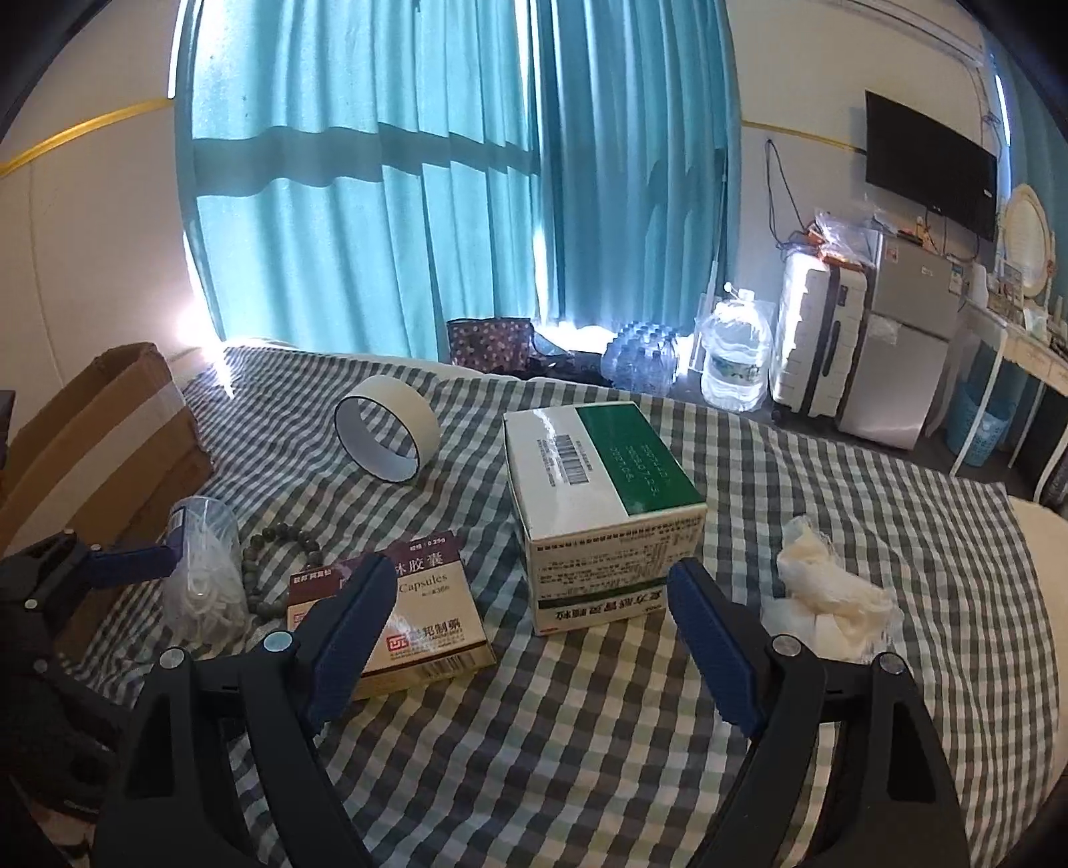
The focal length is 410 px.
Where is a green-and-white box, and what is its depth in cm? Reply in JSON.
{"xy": [609, 511], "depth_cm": 15.6}
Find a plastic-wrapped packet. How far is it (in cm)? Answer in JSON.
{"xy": [205, 610], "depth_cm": 16.9}
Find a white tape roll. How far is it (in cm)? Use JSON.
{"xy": [394, 396], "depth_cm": 26.9}
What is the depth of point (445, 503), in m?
0.283
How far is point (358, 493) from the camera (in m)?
0.295
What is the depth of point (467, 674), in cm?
18.1
